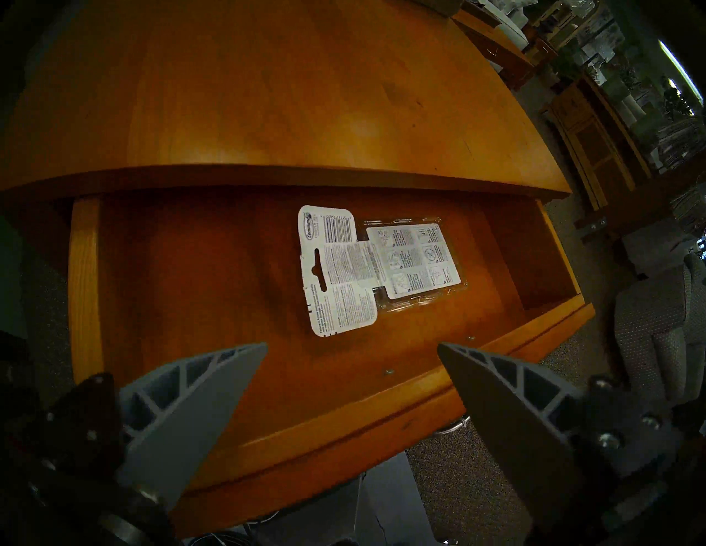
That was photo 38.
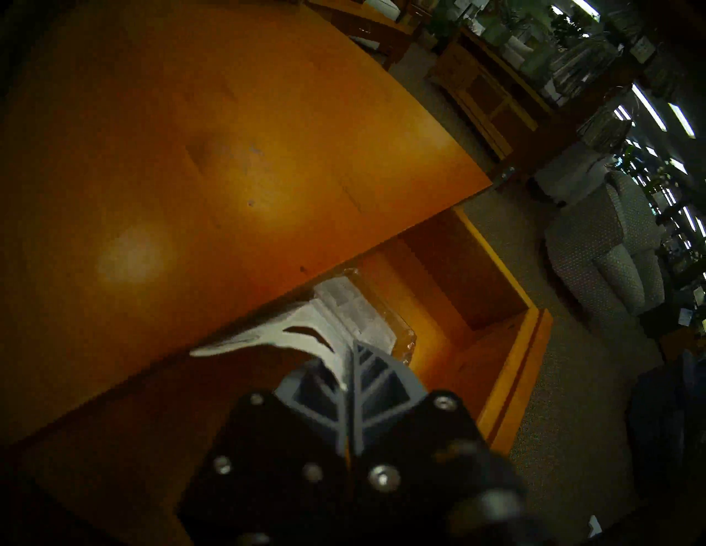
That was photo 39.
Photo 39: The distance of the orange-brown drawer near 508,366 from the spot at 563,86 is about 207.8cm.
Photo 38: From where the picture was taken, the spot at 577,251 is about 166.1cm away.
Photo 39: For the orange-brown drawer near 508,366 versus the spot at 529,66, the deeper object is the spot at 529,66.
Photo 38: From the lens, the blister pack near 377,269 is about 23.0cm away.
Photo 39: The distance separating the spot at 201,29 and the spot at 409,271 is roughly 31.4cm.
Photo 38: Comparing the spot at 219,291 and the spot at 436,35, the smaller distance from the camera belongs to the spot at 219,291.
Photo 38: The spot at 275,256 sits 22.5cm from the camera.
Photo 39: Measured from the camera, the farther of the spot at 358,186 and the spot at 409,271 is the spot at 409,271.
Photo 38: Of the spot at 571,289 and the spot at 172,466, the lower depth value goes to the spot at 172,466.
